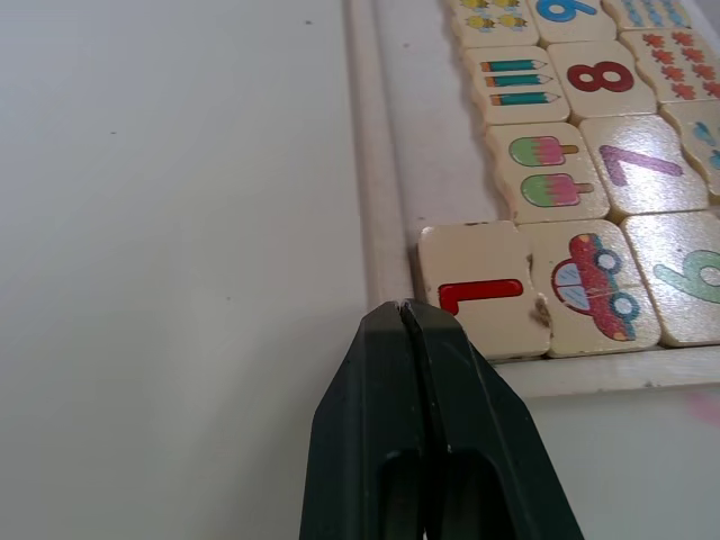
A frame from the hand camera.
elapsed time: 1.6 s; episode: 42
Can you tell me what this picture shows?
A dark gripper points down at a pale surface beside a light-coloured tray of tiles printed with numbers and small pictures.

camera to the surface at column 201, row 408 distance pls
9.7 cm

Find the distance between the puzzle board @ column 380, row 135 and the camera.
13.3 cm

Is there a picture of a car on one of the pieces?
Yes, a red one

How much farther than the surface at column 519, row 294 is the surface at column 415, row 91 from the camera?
3.7 cm

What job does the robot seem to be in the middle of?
Possibly handling puzzle tiles

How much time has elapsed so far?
1.6 s

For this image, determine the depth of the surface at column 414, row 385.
6.9 cm

